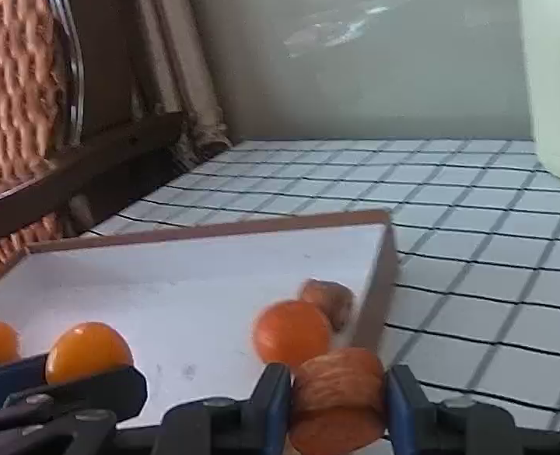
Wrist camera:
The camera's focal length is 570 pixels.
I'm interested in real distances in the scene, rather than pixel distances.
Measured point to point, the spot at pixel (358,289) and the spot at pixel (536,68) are 233 mm apart.
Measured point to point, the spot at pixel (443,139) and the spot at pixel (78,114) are 467 mm apart.
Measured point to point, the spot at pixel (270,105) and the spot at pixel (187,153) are 148 mm apart.
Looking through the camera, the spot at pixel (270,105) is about 788 mm away.
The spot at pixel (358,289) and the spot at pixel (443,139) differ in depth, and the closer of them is the spot at pixel (358,289).
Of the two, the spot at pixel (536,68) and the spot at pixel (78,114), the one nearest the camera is the spot at pixel (536,68).
